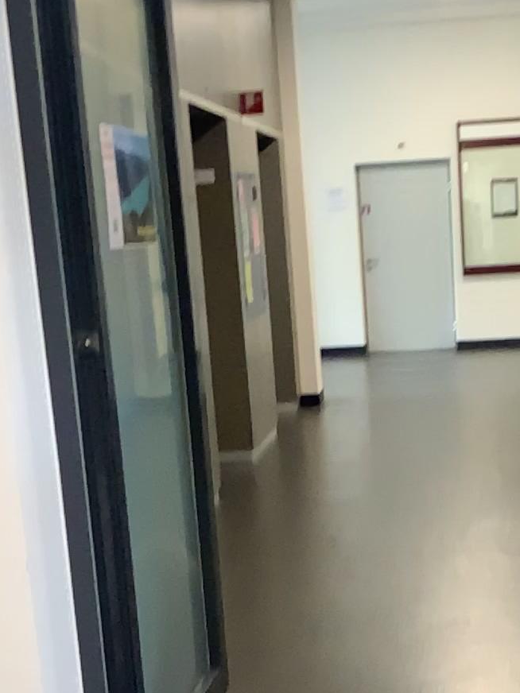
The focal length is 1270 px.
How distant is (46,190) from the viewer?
289cm

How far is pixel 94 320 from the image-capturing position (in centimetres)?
298

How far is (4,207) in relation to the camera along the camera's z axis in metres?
2.78

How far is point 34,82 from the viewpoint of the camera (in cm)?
287

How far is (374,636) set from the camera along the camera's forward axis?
14.3ft

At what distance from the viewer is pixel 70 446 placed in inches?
115

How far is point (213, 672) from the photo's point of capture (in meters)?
3.99

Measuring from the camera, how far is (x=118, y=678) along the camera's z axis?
304cm
